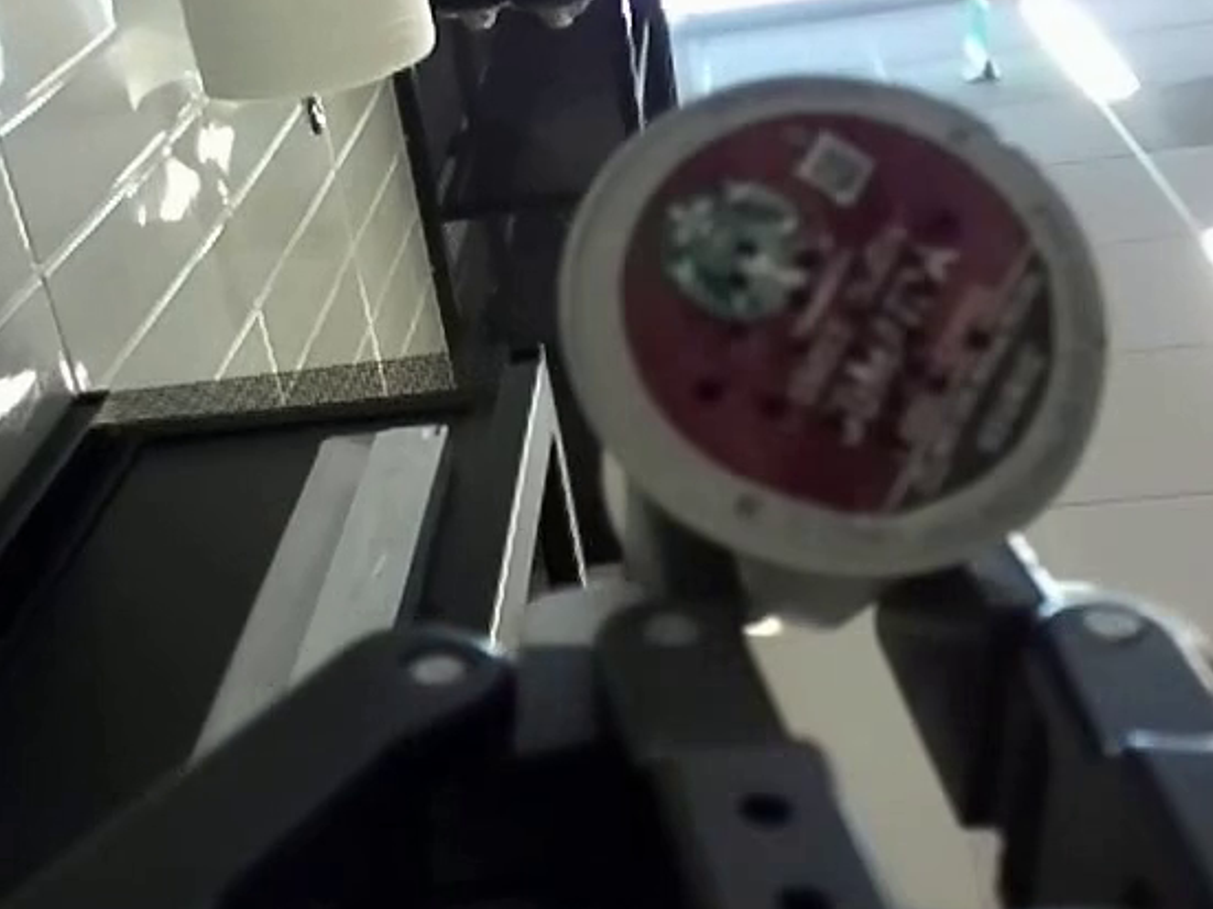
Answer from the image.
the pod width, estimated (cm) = 4.5
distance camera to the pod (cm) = 13.6
